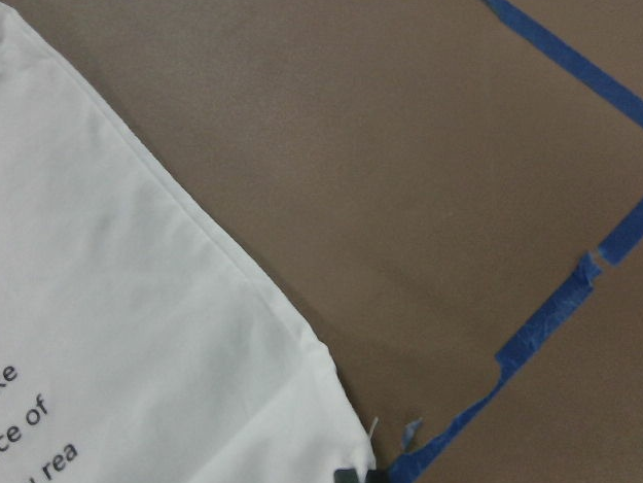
[INFO] farther from camera (the point at [27, 75] vs the point at [577, 310]): the point at [27, 75]
[INFO] the point at [179, 104] distance from viewpoint: 23 cm
[INFO] point-to-point distance the point at [227, 321]–the point at [182, 245]: 4 cm
[INFO] the point at [182, 245] depth (from camera): 21 cm
[INFO] measured depth of the point at [302, 432]: 18 cm
[INFO] estimated depth of the point at [227, 321]: 20 cm
[INFO] lens-to-point at [624, 296] distance: 19 cm
[INFO] spatial distance the point at [27, 75] to the point at [624, 296]: 29 cm
